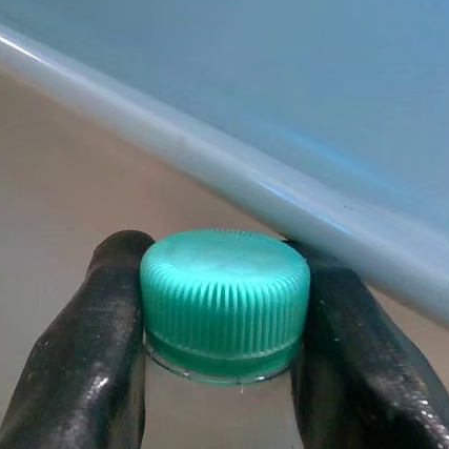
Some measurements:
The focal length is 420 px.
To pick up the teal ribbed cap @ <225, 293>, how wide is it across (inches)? The teal ribbed cap @ <225, 293>: about 1.0 in.
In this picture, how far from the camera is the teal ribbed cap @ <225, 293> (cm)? It's 6.4 cm away.
